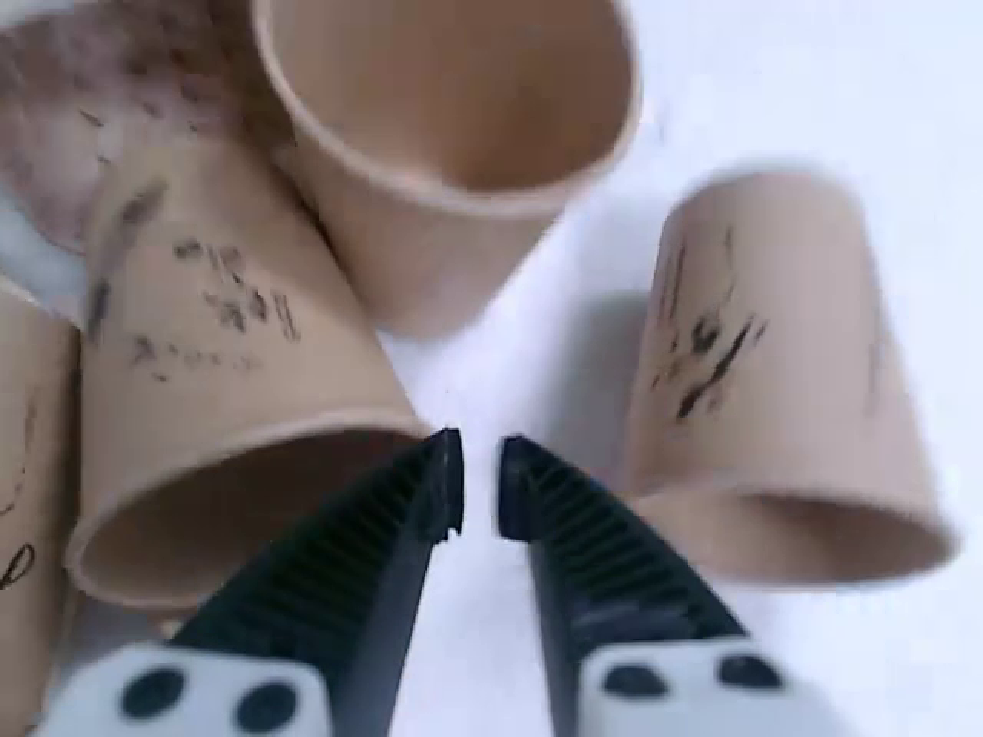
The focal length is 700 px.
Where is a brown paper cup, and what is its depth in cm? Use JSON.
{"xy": [776, 459], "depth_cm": 14.3}
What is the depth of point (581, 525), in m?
0.104
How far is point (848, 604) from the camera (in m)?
0.191
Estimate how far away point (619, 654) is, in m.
0.079
